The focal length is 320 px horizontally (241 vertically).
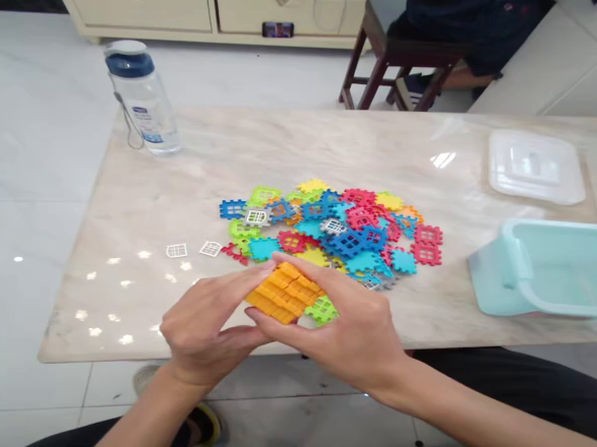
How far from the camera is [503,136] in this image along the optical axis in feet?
2.62

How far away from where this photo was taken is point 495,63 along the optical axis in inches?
46.48

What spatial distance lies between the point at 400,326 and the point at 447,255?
0.19m

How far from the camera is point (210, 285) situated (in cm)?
26.5

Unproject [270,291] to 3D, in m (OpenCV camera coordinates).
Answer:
(-0.022, 0.070, 0.239)

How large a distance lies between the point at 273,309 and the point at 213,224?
354 mm

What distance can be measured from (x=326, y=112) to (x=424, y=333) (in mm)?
666

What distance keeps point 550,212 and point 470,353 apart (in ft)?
1.40

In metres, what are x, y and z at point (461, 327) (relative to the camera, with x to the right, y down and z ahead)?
(0.252, 0.216, 0.487)

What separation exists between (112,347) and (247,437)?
549 millimetres

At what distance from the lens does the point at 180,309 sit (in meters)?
0.25

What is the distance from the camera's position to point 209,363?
0.24 meters

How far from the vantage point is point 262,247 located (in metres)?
0.52

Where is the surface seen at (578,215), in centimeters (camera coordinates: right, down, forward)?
(56.3, -1.7, 68.5)

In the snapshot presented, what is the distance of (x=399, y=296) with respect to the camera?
0.51m

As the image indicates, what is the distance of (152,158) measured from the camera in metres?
0.65

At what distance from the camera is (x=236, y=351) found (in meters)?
0.25
